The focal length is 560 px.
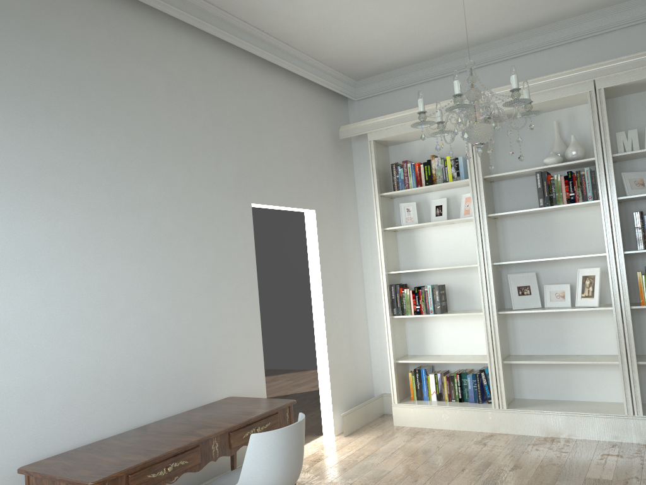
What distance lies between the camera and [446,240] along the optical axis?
523cm

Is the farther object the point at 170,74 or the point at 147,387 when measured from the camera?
the point at 170,74

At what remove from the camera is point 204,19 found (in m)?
3.86

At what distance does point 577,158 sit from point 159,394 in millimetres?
3519

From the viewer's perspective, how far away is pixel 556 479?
354 centimetres

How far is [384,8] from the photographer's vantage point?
4.16 m

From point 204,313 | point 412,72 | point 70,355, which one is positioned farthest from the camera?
point 412,72

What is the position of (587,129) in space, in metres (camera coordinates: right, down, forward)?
(2.18, -0.93, 4.61)

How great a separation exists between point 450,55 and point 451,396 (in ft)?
10.1

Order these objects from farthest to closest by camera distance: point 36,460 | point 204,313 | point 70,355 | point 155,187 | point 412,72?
point 412,72, point 204,313, point 155,187, point 70,355, point 36,460

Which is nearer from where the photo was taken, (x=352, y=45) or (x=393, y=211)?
(x=352, y=45)

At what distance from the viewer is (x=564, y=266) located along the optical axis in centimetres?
469

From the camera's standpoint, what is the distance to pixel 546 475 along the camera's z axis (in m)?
3.61

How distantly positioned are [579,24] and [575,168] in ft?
3.89

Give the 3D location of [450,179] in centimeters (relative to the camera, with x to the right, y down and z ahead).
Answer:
(114, -56, 501)

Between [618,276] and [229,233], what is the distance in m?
2.88

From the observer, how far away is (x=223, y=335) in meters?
3.85

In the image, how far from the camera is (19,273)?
2.70 meters

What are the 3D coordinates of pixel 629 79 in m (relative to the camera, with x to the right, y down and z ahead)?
(2.26, -1.20, 4.11)

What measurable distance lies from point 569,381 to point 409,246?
1821 millimetres

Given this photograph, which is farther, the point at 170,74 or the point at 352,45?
the point at 352,45

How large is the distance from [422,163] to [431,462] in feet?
8.56

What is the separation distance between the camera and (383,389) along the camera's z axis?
5.56 m
